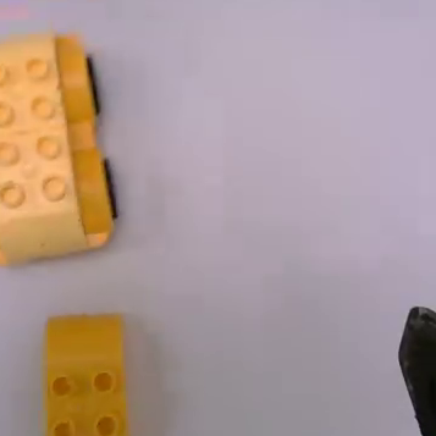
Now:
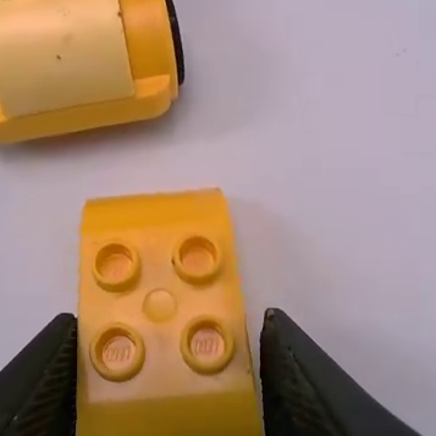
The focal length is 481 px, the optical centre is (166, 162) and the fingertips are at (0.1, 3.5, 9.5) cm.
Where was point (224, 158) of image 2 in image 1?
[140, 265]
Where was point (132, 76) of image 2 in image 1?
[85, 233]
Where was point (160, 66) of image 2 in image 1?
[102, 226]
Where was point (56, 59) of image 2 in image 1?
[41, 245]
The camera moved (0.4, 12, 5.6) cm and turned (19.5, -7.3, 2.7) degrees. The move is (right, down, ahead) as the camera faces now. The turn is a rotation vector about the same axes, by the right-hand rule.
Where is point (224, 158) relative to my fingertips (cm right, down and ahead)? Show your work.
Same point in image 1: (140, 265)
Lens distortion: small
With the camera's turn undone = (140, 265) rotated by (-19.5, 7.3, -2.7) degrees = (213, 458)
Parallax in y = 458 - 158 = 300 px
Pixels from centre = 458 - 162 = 296 px
Depth = (focal length · move down - pixels from centre · move ahead) / parallax = (481 · 12 - 296 · 5.6) / 300 = (5772 - 1657.6) / 300 = 4114.4 / 300 = 13.7 cm
Right of the camera = (x - centre x) · depth / focal length = (224 - 166) · 13.7 / 481 = 1.7 cm
Down from the camera = (y - centre y) · depth / focal length = (158 - 162) · 13.7 / 481 = -0.1 cm
From the fingertips = (right, down, depth) - fingertips = (1.7, -0.1, 13.7) - (0.1, 3.5, 9.5) = (1.6, -3.6, 4.2) cm
Between the fingers? no
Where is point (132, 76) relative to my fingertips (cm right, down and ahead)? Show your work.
Same point in image 1: (85, 233)
Lens distortion: small
With the camera's turn undone = (85, 233) rotated by (-19.5, 7.3, -2.7) degrees = (150, 417)
Parallax in y = 417 - 76 = 341 px
Pixels from centre = 417 - 162 = 255 px
Depth = (focal length · move down - pixels from centre · move ahead) / parallax = (481 · 12 - 255 · 5.6) / 341 = (5772 - 1428) / 341 = 4344 / 341 = 12.7 cm
Right of the camera = (x - centre x) · depth / focal length = (132 - 166) · 12.7 / 481 = -0.9 cm
Down from the camera = (y - centre y) · depth / focal length = (76 - 162) · 12.7 / 481 = -2.3 cm
From the fingertips = (right, down, depth) - fingertips = (-0.9, -2.3, 12.7) - (0.1, 3.5, 9.5) = (-1.0, -5.8, 3.2) cm
Between the fingers? no
